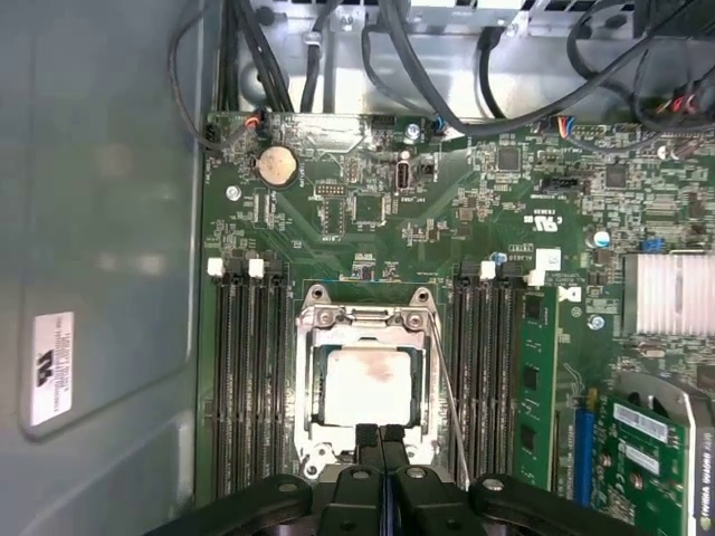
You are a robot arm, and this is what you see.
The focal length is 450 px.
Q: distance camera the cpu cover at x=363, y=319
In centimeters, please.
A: 22.9 cm
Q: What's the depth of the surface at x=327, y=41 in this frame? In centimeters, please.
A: 25.0 cm
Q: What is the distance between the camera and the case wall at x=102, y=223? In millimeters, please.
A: 148 mm
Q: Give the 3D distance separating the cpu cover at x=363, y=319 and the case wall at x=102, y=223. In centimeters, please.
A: 12.7 cm
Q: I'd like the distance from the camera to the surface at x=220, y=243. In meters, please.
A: 0.235 m
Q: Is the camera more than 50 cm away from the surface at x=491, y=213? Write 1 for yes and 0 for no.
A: 0
